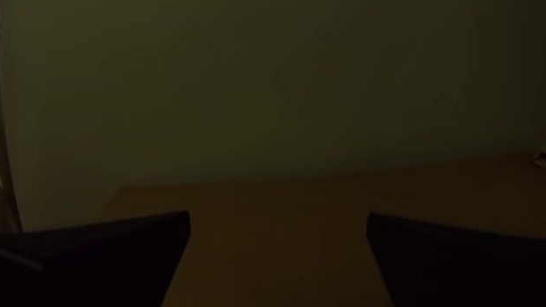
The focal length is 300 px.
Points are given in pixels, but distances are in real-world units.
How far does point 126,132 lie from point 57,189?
0.25 metres

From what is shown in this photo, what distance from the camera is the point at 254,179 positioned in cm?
60.7

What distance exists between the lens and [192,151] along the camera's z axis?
22.65 inches

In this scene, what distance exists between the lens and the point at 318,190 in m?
0.50

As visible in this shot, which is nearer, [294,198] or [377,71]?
[294,198]

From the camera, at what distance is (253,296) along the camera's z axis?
10.60 inches

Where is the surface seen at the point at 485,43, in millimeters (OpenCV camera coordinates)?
(513, -262, 559)

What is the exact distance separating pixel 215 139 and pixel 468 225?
1.510 ft

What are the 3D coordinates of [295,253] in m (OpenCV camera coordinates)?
(0.025, 0.115, 0.334)

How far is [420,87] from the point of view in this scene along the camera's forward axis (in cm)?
58.0

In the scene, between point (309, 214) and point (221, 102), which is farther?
point (221, 102)

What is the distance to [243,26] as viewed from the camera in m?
0.51

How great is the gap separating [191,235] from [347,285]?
21.0 cm

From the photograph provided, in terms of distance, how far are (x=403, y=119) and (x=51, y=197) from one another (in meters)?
0.82

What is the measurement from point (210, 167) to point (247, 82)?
18.1 centimetres

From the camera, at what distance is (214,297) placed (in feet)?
0.87

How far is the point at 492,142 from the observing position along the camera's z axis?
2.127ft

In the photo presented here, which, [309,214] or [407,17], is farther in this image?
[407,17]

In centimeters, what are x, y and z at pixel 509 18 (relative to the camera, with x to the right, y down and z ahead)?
(61.6, -34.5, 54.3)

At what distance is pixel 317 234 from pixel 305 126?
0.26 meters

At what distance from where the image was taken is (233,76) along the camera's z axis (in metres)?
0.54

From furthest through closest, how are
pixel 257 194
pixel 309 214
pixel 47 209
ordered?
pixel 47 209 > pixel 257 194 > pixel 309 214

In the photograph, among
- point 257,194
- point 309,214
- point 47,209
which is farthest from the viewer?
point 47,209
